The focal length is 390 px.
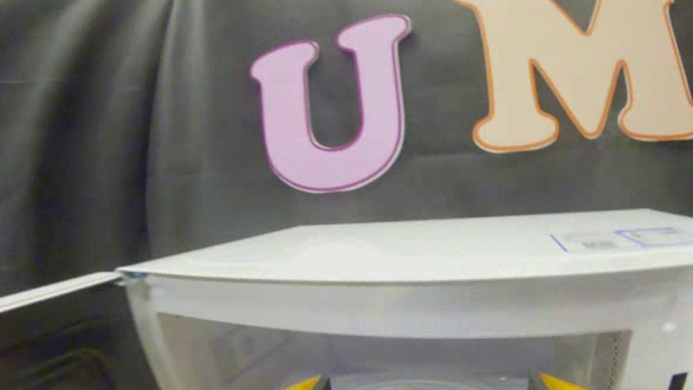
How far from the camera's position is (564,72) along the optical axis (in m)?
0.439

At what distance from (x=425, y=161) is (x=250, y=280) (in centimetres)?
40.0

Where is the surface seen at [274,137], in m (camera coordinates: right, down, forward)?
(-0.125, -0.112, 0.639)

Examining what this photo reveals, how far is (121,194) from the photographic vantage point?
714mm

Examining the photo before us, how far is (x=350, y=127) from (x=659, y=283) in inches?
20.16

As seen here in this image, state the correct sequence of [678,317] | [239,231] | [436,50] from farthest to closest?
1. [239,231]
2. [436,50]
3. [678,317]

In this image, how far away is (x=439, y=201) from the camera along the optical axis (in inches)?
20.58

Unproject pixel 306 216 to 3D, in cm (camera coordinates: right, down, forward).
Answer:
(-6.5, 4.0, 61.6)

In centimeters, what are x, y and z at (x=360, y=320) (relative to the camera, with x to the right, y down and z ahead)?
(0.4, 6.1, 15.5)

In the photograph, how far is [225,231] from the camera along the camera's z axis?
0.692 m

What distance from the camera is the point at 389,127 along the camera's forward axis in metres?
0.549

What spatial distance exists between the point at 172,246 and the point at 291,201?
339mm

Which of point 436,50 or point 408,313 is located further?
point 436,50

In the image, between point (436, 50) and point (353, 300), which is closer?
point (353, 300)

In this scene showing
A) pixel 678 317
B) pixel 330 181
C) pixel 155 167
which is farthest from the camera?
pixel 155 167

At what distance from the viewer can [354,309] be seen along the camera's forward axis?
0.156 m

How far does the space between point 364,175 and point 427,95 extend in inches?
6.45

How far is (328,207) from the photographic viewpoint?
59.8 cm

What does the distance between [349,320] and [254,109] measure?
579 mm

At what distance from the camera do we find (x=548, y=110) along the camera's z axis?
1.486 feet

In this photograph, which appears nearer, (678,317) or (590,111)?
(678,317)

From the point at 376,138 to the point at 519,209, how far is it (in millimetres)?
238

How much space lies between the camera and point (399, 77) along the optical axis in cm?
54.1
